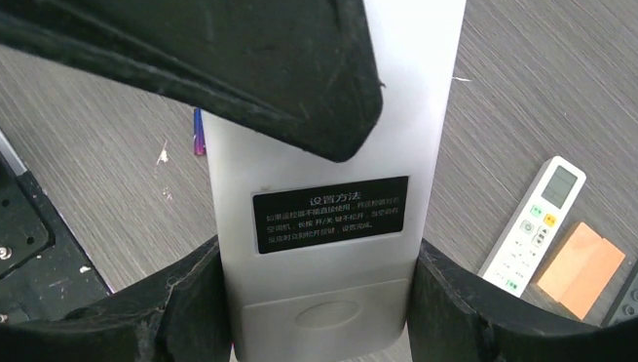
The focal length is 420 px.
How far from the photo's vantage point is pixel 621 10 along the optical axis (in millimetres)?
452

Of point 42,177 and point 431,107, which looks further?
point 42,177

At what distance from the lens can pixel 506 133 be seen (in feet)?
1.337

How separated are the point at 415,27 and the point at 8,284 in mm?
399

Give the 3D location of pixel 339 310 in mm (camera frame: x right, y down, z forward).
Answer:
(6, 36, 117)

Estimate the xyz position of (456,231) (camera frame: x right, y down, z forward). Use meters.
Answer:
(0.126, 0.046, 0.380)

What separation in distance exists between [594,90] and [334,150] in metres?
0.456

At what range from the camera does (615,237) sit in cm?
38.6

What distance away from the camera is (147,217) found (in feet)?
1.218

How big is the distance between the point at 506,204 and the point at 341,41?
14.53 inches

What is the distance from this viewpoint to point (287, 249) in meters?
0.102

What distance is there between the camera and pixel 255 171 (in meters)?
0.090

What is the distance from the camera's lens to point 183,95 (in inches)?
2.34

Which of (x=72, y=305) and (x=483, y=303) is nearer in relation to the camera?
(x=483, y=303)

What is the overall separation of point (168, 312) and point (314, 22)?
56 millimetres

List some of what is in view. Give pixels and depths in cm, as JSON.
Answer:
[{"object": "white remote", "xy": [324, 278], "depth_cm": 10.9}]

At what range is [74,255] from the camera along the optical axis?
35.9 cm

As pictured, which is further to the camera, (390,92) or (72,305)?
(72,305)
